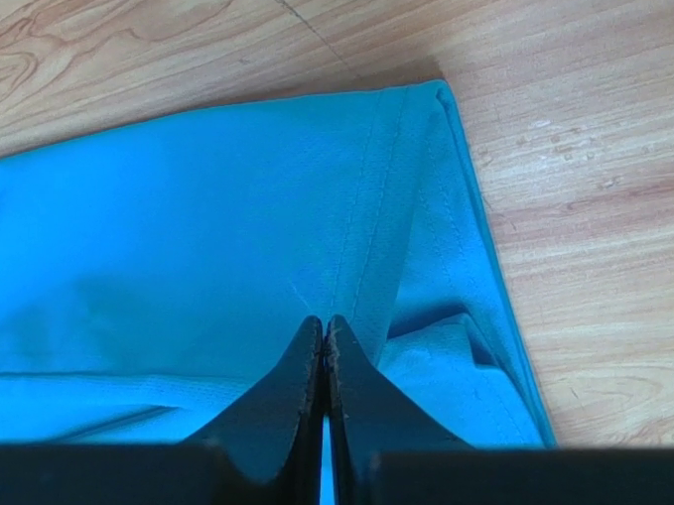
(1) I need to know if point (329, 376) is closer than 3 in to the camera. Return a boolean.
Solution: false
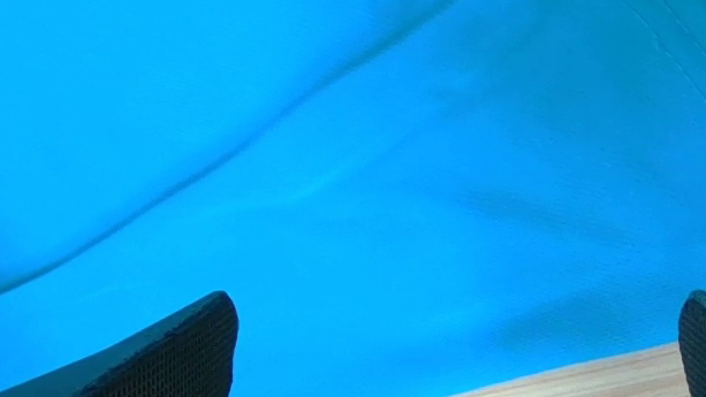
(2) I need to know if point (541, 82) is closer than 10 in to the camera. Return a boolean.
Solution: true
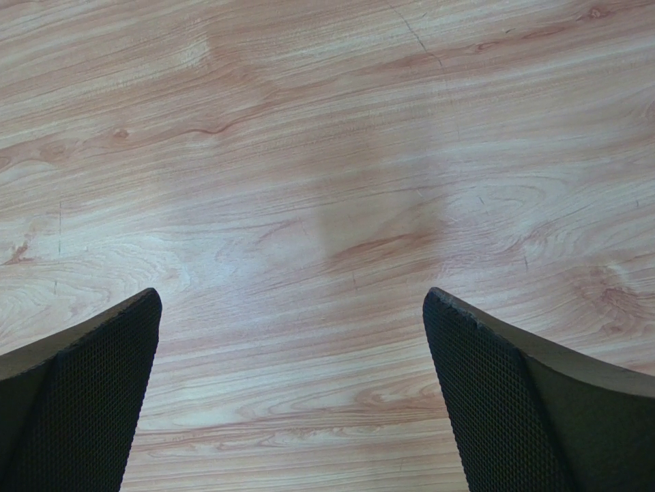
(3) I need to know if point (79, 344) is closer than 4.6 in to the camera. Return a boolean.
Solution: true
